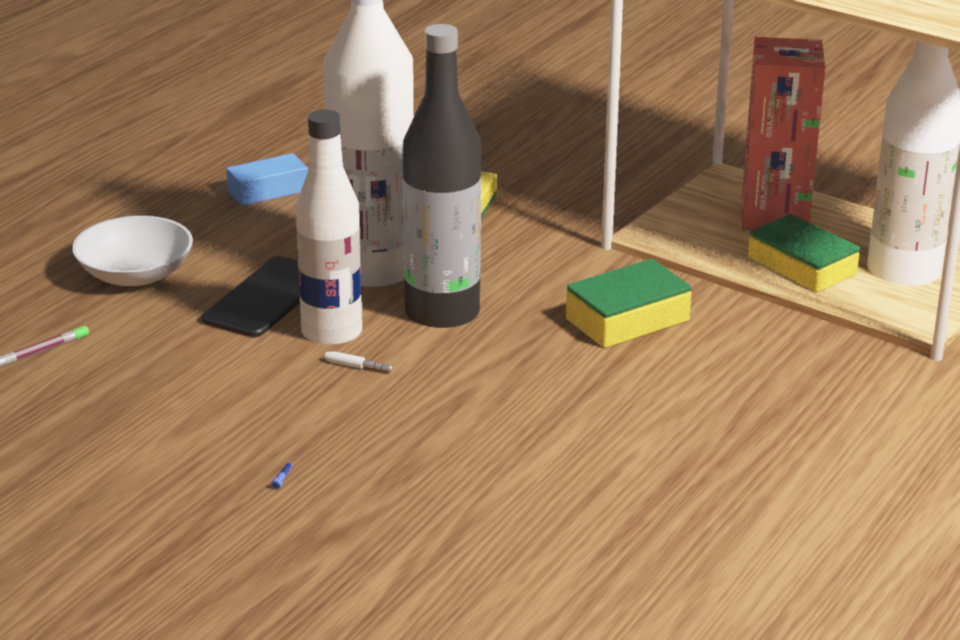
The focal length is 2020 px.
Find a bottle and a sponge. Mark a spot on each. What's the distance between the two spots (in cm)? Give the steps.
Bottle: pixel (442, 196), depth ≈ 193.2 cm
Sponge: pixel (628, 302), depth ≈ 197.2 cm
Gap across the image ≈ 20.7 cm
Depth gap = 197.2 − 193.2 = 4.0 cm
Distance = √(gap across the image² + depth gap²) = √(20.7² + 4.0²) = 21.1 cm
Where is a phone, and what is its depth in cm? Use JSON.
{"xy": [258, 299], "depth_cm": 203.7}
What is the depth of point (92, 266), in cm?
204.0
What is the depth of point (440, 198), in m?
1.933
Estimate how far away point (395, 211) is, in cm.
204.2
